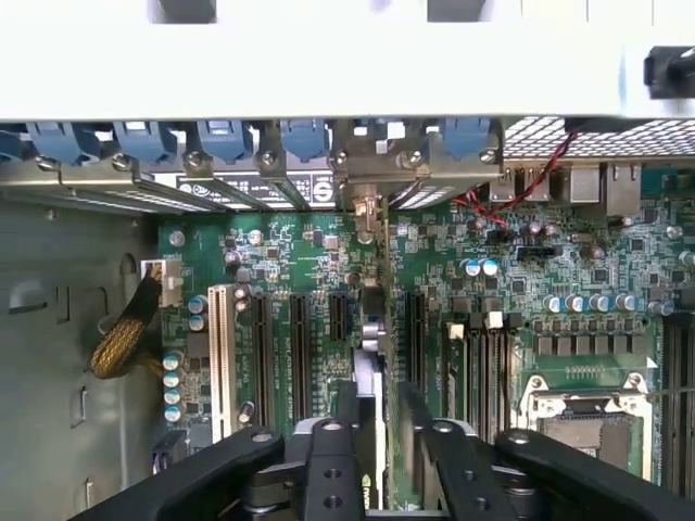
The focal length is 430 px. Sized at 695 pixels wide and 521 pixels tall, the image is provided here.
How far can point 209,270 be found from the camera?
22.8cm

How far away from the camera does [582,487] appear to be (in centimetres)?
8.4

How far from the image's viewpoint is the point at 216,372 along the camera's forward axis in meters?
0.22

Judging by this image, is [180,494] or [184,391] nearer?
[180,494]

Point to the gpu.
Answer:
(369, 357)

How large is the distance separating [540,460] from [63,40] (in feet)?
0.41

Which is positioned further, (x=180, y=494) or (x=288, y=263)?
(x=288, y=263)

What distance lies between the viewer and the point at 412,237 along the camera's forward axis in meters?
0.23

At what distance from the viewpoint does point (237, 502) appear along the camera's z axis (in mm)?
94

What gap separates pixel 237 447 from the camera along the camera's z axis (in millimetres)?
96

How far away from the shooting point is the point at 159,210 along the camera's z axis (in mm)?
199

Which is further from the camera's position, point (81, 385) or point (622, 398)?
point (622, 398)

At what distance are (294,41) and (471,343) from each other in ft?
0.62

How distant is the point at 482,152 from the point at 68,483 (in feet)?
0.62

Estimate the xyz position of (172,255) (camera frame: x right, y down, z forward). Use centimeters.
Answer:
(-9.3, -0.5, 22.7)

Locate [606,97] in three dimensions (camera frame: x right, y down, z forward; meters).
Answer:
(0.048, -0.031, 0.078)

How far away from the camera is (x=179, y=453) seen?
220mm

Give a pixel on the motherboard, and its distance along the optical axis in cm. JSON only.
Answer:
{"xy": [293, 261], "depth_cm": 22.9}

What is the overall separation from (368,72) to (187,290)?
18.2 centimetres
